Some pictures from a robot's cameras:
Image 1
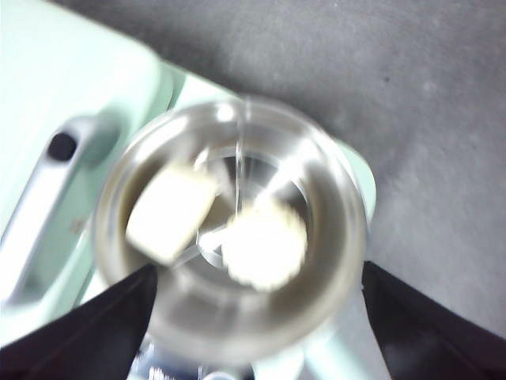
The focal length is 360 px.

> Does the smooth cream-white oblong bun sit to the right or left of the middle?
Left
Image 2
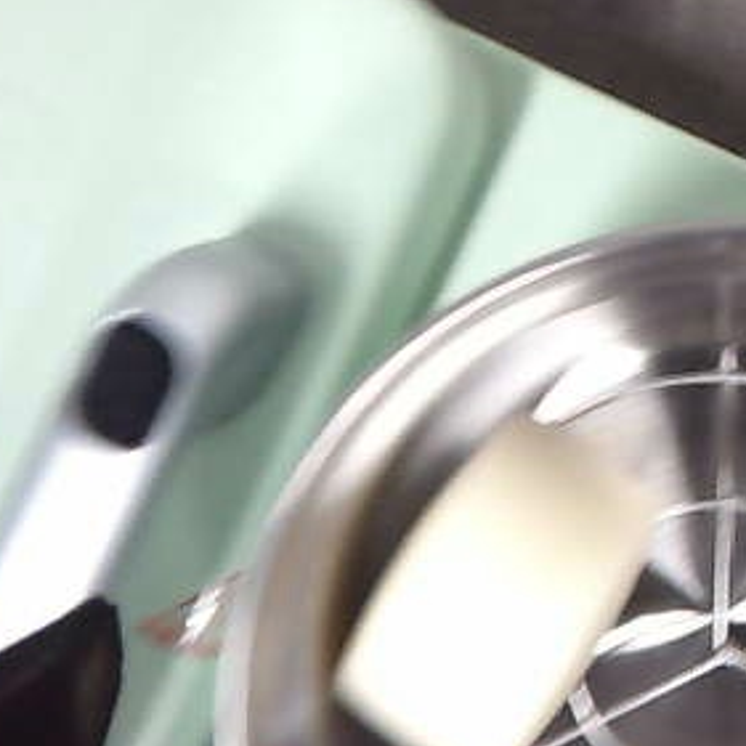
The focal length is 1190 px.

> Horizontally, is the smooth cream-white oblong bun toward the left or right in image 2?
Right
